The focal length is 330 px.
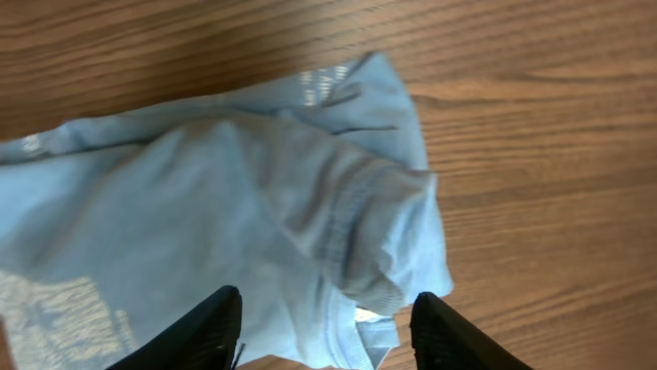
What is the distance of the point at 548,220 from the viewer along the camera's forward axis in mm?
231

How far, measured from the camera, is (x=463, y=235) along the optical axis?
0.23 meters

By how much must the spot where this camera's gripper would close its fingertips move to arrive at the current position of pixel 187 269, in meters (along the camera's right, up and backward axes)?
(-0.071, -0.008, -0.072)

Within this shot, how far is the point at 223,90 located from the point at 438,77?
120 millimetres

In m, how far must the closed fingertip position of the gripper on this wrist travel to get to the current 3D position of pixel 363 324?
0.15

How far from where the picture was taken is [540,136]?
0.21 meters

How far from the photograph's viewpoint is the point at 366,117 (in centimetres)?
17.4

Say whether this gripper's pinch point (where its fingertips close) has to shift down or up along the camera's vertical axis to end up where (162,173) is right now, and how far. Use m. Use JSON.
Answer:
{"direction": "up", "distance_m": 0.040}

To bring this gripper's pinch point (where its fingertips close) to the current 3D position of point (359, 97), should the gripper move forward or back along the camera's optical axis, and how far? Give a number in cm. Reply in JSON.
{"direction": "forward", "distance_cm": 7.9}

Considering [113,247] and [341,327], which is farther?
[341,327]

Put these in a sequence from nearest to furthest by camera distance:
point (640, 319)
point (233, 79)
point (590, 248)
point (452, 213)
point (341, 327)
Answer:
point (233, 79) → point (341, 327) → point (452, 213) → point (590, 248) → point (640, 319)

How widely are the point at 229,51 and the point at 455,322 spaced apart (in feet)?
0.53

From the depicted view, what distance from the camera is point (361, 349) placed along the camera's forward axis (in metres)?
0.22

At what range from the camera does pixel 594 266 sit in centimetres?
25.0

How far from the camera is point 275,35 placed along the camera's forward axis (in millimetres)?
172

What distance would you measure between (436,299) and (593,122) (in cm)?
19.9

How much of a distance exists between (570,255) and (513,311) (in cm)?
5.9

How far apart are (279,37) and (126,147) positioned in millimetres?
96

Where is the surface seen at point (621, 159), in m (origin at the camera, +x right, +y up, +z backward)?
(0.195, 0.017, -0.220)

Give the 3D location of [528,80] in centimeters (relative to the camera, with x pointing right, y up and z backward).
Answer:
(11.7, 6.2, -19.4)

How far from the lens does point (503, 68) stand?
0.19 m

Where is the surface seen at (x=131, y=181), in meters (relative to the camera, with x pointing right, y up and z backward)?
(-0.092, 0.002, -0.154)

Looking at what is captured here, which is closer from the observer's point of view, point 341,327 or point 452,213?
point 341,327

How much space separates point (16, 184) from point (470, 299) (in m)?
0.28

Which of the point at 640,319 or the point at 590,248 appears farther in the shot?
the point at 640,319

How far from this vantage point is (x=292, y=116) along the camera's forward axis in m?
0.18

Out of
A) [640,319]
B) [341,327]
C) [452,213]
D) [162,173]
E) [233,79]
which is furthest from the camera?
[640,319]
